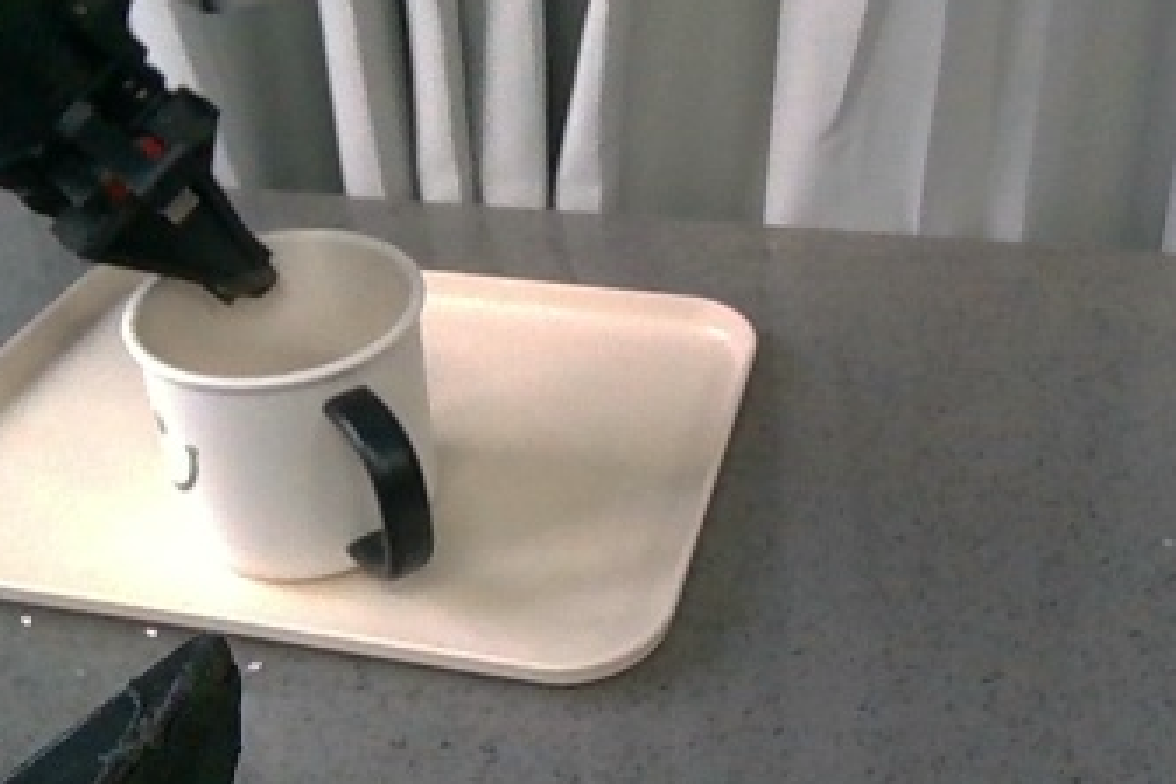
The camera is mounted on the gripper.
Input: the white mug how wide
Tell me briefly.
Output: About 8.1 cm across.
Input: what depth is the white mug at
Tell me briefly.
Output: Maybe 41.6 cm.
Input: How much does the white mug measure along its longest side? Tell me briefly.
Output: Estimated 11.7 cm.
